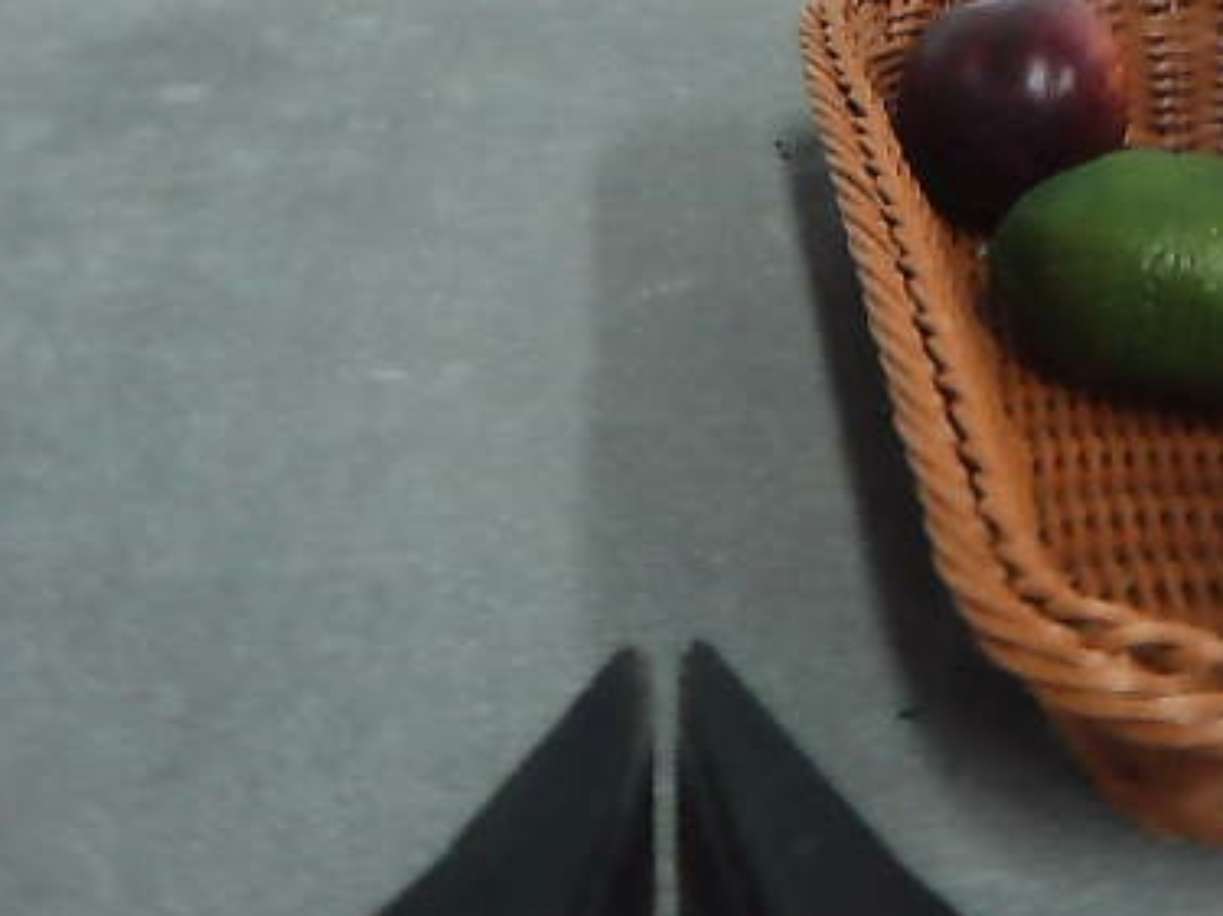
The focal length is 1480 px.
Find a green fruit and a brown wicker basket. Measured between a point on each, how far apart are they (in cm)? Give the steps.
Green fruit: pixel (1159, 275), depth ≈ 31.4 cm
Brown wicker basket: pixel (1139, 559), depth ≈ 29.8 cm
Offset in the image plane ≈ 5.8 cm
Depth offset = 31.4 - 29.8 = 1.6 cm
Total distance = sqrt(offset in the image plane^2 + depth offset^2) = sqrt(5.8^2 + 1.6^2) = 6.0 cm
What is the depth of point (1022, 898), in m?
0.243
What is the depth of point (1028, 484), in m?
0.317
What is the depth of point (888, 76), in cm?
41.6
